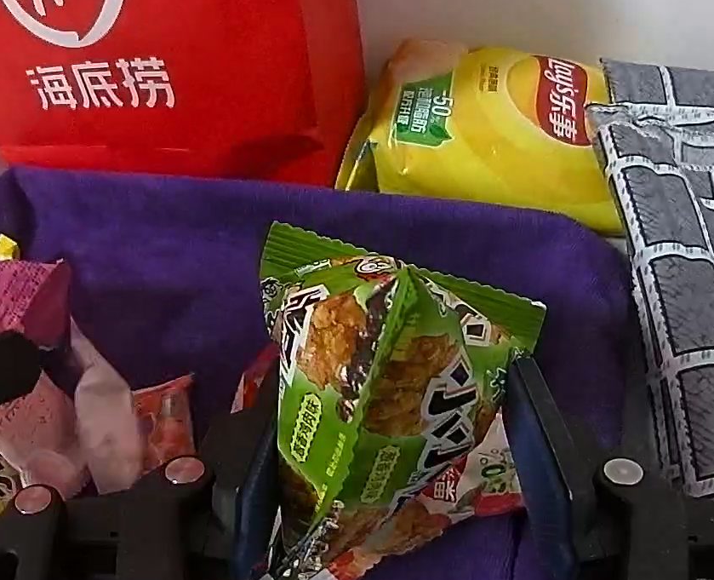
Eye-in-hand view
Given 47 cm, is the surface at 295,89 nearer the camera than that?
Yes.
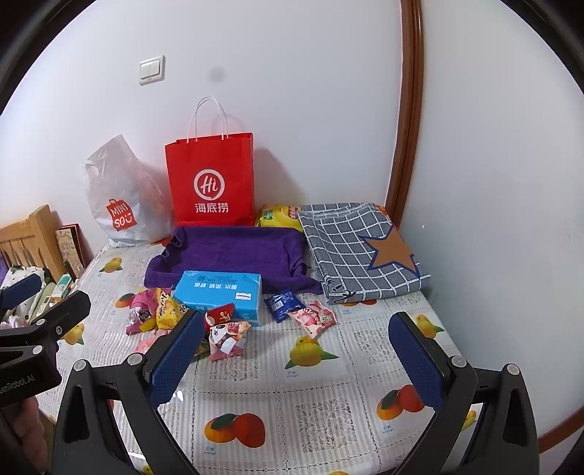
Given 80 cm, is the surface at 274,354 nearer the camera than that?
Yes.
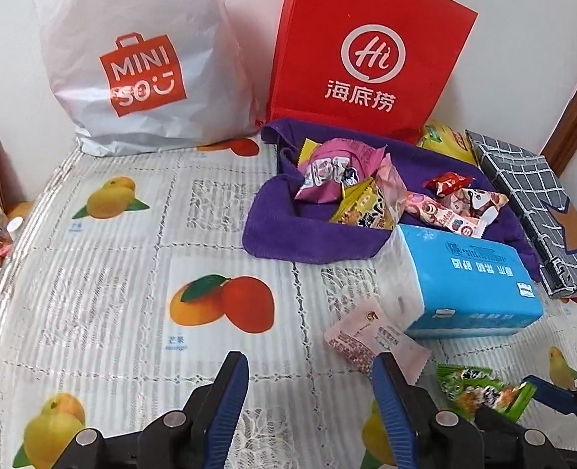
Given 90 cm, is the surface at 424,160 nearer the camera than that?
Yes.
